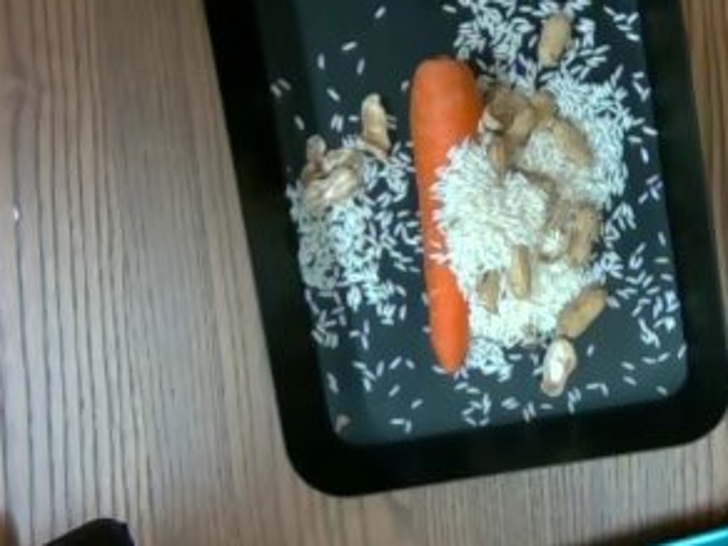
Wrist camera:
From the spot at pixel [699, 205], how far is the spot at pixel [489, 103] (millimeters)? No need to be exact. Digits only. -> 105
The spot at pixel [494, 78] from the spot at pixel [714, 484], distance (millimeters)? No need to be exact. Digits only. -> 212
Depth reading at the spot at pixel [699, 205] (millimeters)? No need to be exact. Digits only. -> 345
